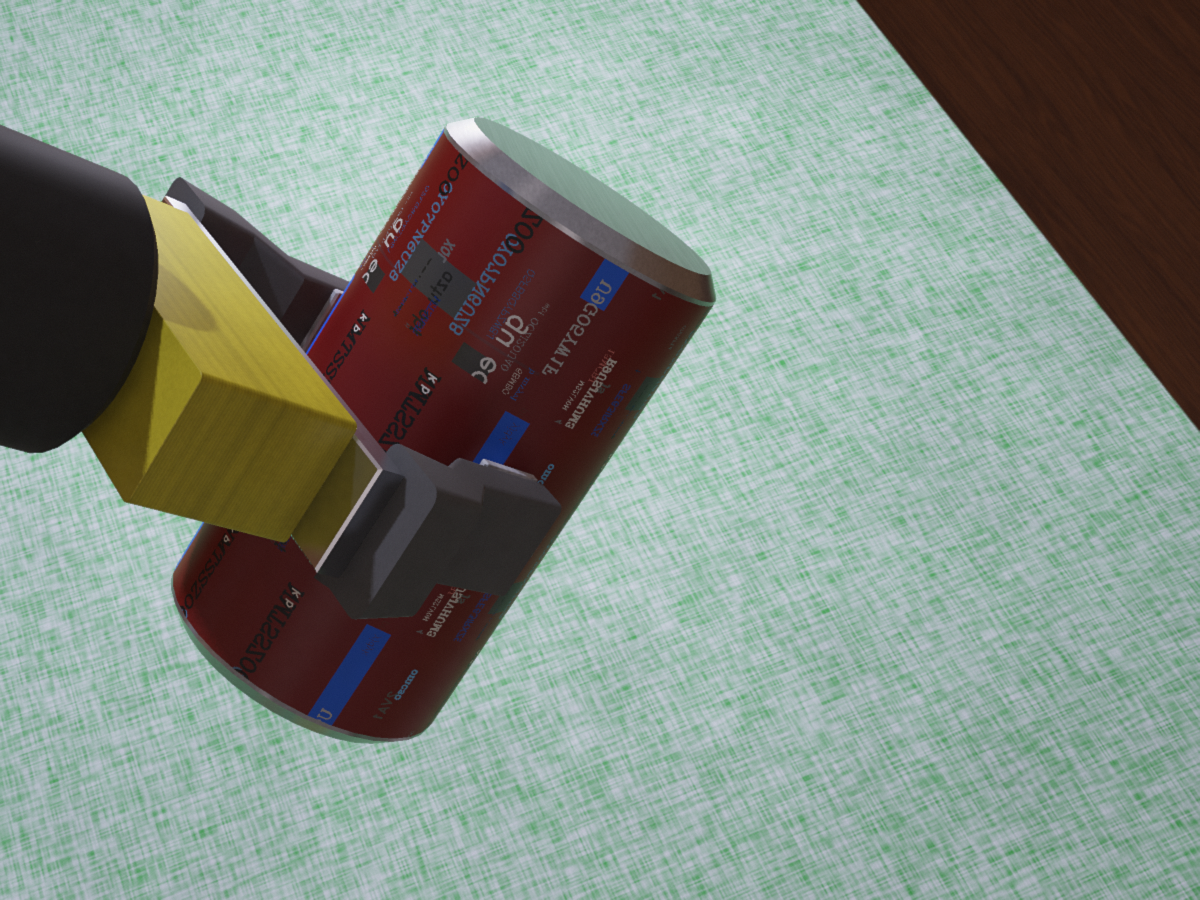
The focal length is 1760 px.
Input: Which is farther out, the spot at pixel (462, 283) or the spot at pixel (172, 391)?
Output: the spot at pixel (462, 283)
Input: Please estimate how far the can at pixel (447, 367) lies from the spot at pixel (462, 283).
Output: 0.6 inches
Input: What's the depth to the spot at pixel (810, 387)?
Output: 32.0 inches
